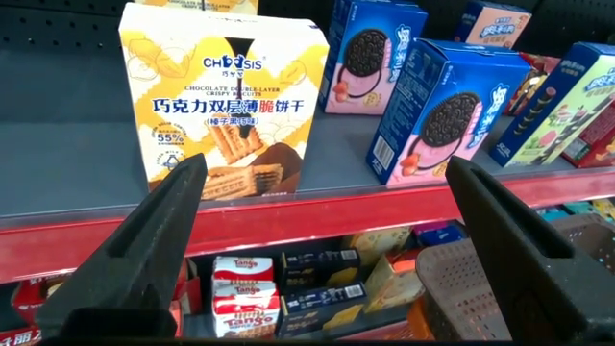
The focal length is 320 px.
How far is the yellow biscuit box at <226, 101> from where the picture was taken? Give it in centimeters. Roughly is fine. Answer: Approx. 20 cm
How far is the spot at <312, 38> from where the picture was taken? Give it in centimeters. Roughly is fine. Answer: Approx. 19 cm
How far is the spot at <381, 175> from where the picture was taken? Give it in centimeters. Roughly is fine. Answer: Approx. 32 cm
